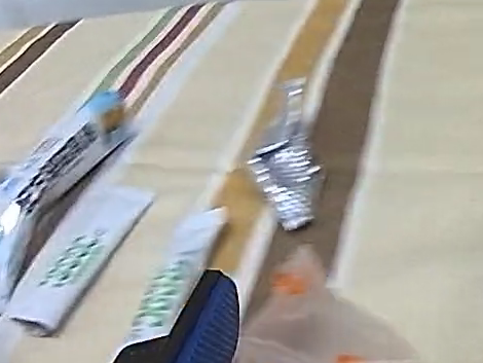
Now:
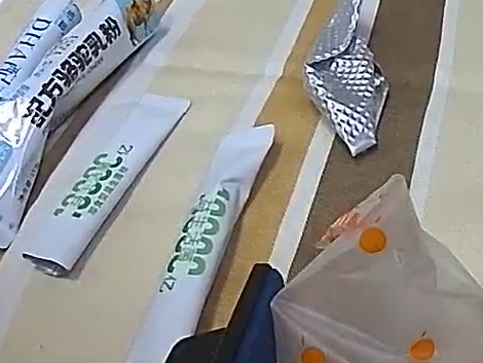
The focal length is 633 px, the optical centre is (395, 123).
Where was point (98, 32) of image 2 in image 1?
[77, 136]
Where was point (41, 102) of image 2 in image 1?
[29, 193]
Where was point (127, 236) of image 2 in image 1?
[103, 302]
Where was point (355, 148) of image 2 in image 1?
[294, 223]
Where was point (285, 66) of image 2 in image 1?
[236, 160]
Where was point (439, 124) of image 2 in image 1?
[365, 201]
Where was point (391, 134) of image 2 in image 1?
[325, 210]
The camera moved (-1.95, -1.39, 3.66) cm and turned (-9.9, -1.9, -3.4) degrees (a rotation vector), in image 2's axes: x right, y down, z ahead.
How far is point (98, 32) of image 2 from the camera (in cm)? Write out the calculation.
In image 1: (77, 136)
Lens distortion: too large to triangulate
Depth by eye ≈ 24.3 cm
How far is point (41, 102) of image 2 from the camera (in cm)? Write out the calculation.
In image 1: (29, 193)
Lens distortion: too large to triangulate
Depth by eye ≈ 21.3 cm
